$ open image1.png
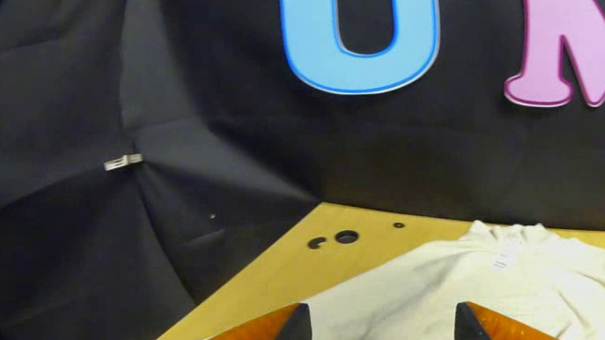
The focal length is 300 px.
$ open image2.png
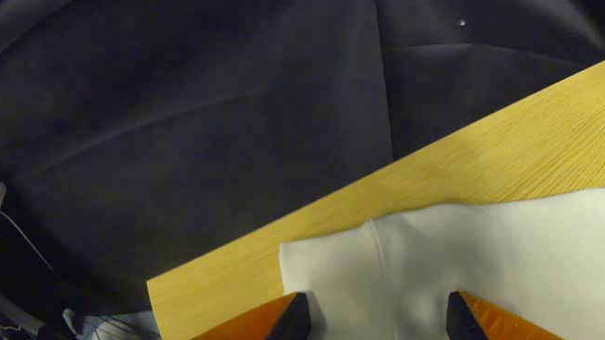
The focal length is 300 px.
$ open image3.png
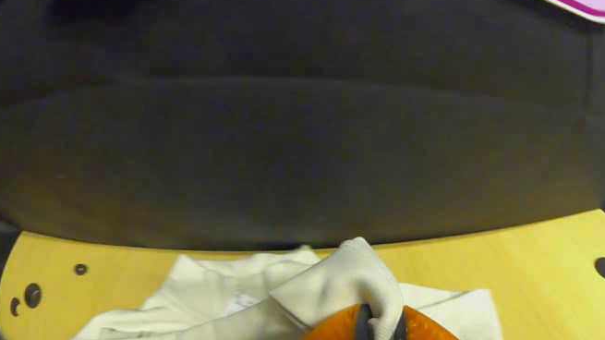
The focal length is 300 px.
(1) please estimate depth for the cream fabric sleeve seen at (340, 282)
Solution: 6 inches
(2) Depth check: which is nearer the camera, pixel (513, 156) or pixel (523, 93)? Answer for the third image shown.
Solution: pixel (523, 93)
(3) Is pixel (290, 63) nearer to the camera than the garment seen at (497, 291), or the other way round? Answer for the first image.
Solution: the garment seen at (497, 291)
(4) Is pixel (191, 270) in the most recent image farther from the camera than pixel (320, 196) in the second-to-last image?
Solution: nope
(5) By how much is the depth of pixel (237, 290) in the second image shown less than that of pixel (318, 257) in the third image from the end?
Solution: 17 inches
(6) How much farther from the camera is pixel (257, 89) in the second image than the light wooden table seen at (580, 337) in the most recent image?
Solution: 15 inches
